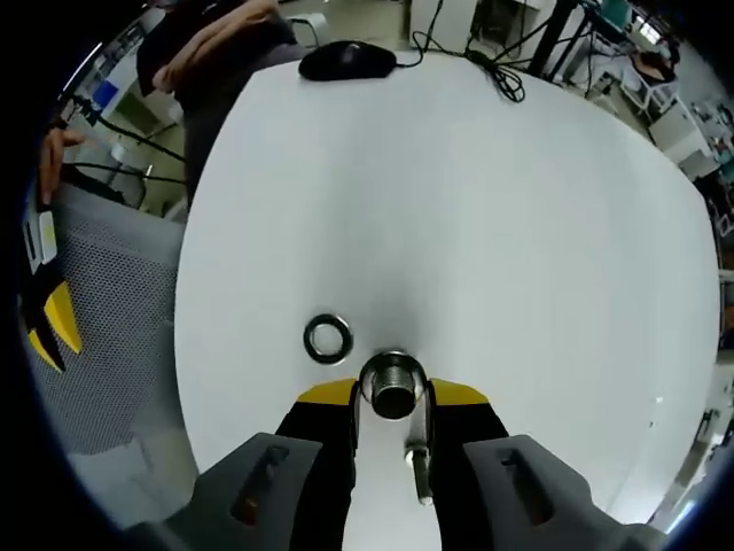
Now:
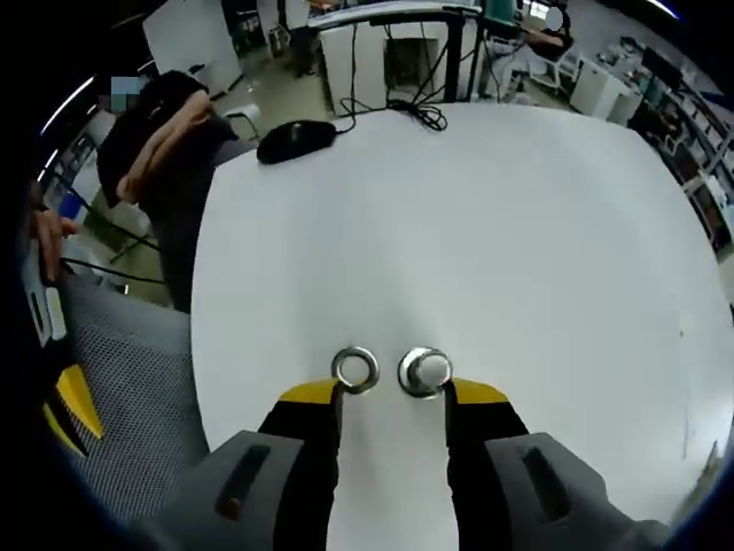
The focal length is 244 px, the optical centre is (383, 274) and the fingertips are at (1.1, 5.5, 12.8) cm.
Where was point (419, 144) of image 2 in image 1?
[485, 106]
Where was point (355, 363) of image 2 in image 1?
[330, 332]
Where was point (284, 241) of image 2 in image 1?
[300, 174]
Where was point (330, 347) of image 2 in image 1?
[311, 308]
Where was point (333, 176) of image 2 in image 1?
[379, 111]
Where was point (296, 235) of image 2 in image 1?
[315, 171]
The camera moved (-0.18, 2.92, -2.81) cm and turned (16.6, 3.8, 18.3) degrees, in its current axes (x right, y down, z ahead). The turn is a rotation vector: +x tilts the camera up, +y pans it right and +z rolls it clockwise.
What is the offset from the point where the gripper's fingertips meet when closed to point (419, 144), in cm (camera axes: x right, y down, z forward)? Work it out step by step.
Same point in image 1: (485, 106)
Lens distortion: too large to triangulate
Depth ~ 27.1 cm
Right of the camera ~ 4.4 cm
Down from the camera ~ -16.3 cm
From the fingertips = (right, down, depth) - fingertips = (4.4, -16.3, 27.1) - (1.1, 5.5, 12.8) = (3.3, -21.8, 14.3) cm
If I closed now, would that point be between the fingertips? no
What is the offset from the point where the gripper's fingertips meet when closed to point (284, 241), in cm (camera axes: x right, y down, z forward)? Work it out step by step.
Same point in image 1: (300, 174)
Lens distortion: too large to triangulate
Depth ~ 22.2 cm
Right of the camera ~ -9.6 cm
Down from the camera ~ -3.2 cm
From the fingertips = (right, down, depth) - fingertips = (-9.6, -3.2, 22.2) - (1.1, 5.5, 12.8) = (-10.7, -8.7, 9.4) cm
If I closed now, would that point be between the fingertips? no
